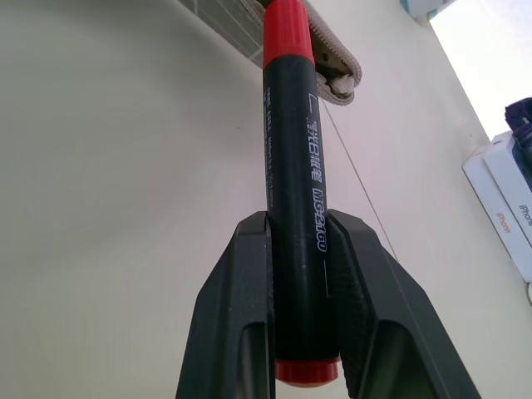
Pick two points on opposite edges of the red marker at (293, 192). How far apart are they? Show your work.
Physical size: about 1.6 cm
Endpoints: (266, 194), (325, 191)
Size in the image = sqrt((325 - 266)^2 + (194 - 191)^2) = 59 px
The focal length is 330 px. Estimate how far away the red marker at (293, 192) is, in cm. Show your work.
Distance from the camera = focal length * physical size / size in the image = 330 * 1.6 / 59 = 8.9 cm
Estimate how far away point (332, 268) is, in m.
0.081
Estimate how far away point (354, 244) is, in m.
0.071
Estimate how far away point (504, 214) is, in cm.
42.4
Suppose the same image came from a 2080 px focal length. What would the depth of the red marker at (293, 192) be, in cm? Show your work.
Distance from the camera = focal length * physical size / size in the image = 2080 * 1.6 / 59 = 56.4 cm
